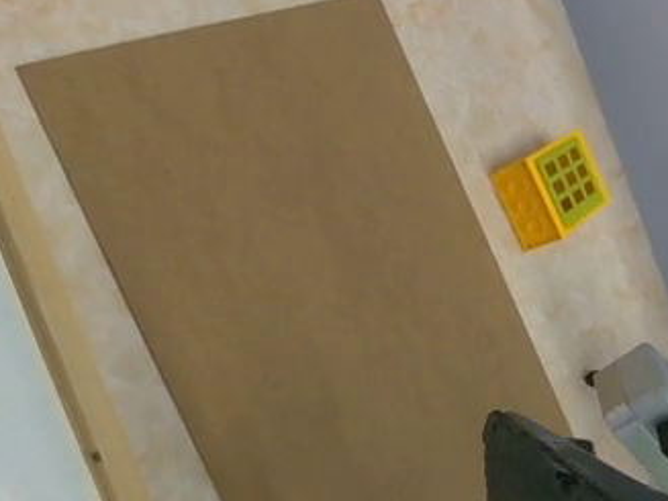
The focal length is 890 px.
How long would a straight line from point [103, 172] to the frame rail @ [39, 322] be in centimeters? Leave out the unit.
9
How long would a straight line from point [389, 172] to point [156, 457] be in centimeters? Leave out the unit.
27
How long would a straight line from point [397, 215] to point [193, 463] be in centimeters? Leave out the unit.
24
How long would a straight line from point [111, 107] to point [585, 31] be in centimeters? Leave out the unit.
60
